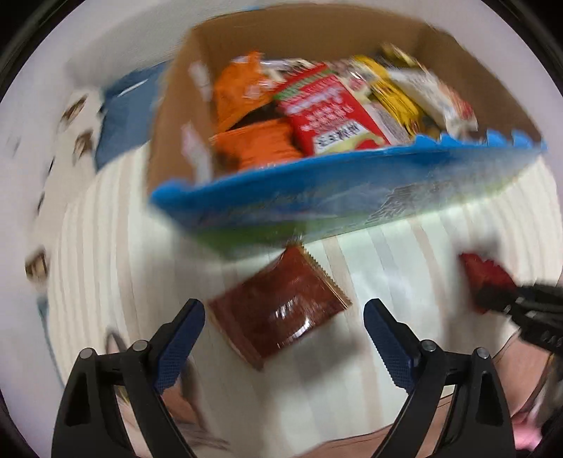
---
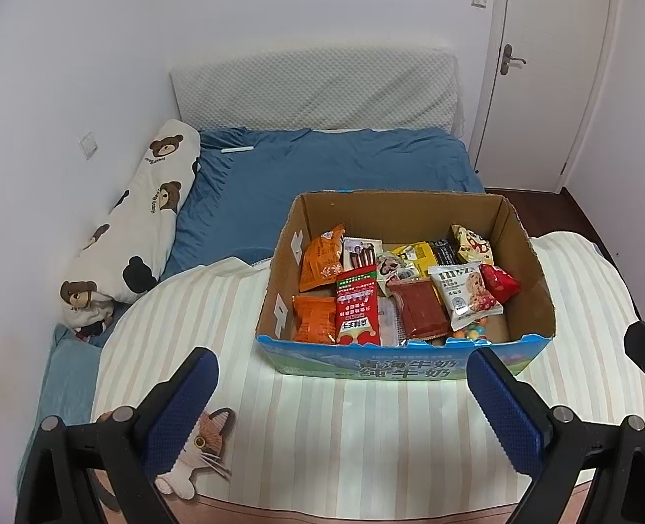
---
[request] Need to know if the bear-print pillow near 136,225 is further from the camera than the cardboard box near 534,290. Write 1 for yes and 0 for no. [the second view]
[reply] 1
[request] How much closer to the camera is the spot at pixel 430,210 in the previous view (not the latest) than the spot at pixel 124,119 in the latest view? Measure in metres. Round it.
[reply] 0.80m
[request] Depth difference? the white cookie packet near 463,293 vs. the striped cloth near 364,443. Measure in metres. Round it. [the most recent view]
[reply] Around 0.05m
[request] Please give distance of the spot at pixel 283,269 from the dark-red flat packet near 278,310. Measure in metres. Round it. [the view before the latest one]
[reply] Around 0.03m
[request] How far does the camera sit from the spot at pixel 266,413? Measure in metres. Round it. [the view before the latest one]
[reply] Around 0.13m
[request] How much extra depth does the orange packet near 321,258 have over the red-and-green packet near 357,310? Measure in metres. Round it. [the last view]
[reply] Around 0.07m
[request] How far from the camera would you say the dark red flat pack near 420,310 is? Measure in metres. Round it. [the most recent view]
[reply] Around 0.34m
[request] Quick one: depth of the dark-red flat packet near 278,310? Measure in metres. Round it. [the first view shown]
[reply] Around 0.15m
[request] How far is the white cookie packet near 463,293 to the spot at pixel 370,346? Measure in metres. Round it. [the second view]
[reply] Around 0.16m
